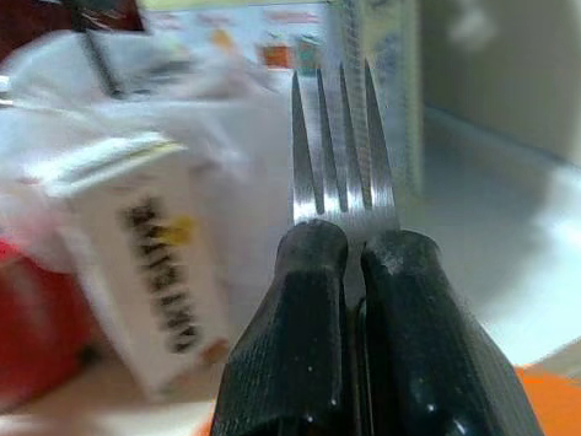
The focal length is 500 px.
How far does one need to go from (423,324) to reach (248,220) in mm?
159

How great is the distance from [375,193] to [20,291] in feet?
0.559

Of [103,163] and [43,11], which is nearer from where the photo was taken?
[103,163]

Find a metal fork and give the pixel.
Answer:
(353,172)

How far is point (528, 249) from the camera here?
0.889 feet

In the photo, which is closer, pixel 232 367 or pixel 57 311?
pixel 232 367

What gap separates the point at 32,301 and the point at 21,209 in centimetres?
5.3

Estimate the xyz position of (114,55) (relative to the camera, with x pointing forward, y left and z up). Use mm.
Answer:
(231, 81, 75)

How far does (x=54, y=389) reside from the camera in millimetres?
245

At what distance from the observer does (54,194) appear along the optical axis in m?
0.170

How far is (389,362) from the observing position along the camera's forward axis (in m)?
0.064

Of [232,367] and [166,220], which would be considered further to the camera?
[166,220]

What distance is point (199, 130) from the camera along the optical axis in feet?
0.623

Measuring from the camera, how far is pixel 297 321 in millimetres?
67

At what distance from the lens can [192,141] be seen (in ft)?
0.619

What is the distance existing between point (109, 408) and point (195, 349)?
0.048 meters

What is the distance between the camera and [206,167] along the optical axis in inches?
7.58

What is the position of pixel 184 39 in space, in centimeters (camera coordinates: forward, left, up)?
(26.1, 5.6, 9.4)
